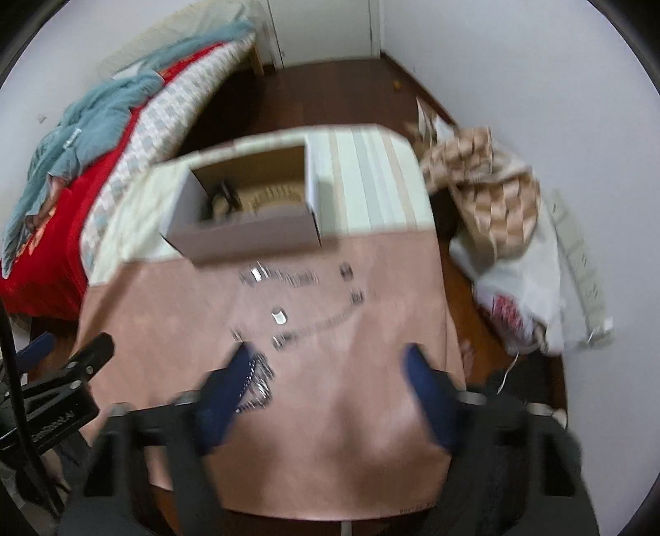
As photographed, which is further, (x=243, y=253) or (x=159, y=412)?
(x=243, y=253)

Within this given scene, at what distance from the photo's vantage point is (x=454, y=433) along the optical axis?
64 mm

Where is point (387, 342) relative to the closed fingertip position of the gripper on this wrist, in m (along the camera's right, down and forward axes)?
(0.059, 0.026, 0.117)

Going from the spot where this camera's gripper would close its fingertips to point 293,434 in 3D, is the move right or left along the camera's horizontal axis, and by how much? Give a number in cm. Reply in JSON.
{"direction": "left", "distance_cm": 3.6}

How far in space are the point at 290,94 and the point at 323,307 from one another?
166.2cm

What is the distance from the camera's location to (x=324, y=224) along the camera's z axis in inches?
12.27

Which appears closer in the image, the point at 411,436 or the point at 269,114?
the point at 411,436

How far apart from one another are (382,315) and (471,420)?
198mm

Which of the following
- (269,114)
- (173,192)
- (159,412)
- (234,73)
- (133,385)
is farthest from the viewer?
(234,73)

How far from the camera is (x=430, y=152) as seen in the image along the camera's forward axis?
0.653 meters

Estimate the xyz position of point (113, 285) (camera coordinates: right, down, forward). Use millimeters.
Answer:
(-329, 7, 288)

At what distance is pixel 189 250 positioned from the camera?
0.931 ft

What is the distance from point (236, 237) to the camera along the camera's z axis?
0.882ft

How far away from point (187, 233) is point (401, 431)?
30.4 centimetres

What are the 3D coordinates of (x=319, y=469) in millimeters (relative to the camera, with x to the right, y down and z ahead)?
(-8, 185, 199)

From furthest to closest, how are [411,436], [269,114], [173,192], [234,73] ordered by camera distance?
[234,73]
[269,114]
[173,192]
[411,436]

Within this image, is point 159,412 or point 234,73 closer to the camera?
point 159,412

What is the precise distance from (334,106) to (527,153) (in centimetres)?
106.3

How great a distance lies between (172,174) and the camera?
402mm

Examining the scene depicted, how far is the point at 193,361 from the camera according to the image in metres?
0.256

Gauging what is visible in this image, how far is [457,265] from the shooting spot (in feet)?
2.353

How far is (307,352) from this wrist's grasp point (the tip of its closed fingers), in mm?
129

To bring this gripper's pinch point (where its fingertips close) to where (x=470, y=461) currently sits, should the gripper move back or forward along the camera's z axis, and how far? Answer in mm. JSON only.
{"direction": "back", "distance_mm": 83}

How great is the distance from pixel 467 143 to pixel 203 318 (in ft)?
2.354

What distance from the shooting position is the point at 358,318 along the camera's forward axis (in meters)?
0.260

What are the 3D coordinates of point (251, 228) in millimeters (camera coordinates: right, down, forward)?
(-81, -55, 258)

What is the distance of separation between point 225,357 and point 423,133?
0.860 m
